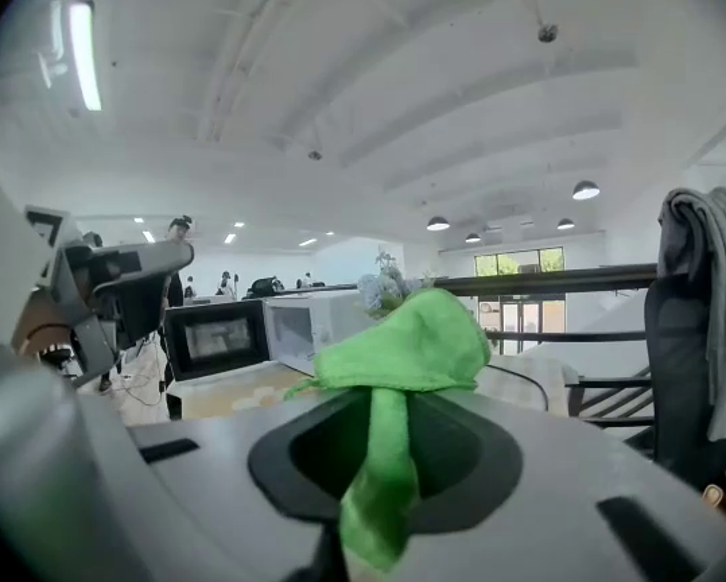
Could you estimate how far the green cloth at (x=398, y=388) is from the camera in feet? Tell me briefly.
0.3 feet or so.
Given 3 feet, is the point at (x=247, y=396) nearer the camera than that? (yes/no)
Yes
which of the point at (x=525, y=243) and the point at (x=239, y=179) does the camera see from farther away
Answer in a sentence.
The point at (x=525, y=243) is further.
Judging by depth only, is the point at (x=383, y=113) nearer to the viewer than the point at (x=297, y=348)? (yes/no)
No
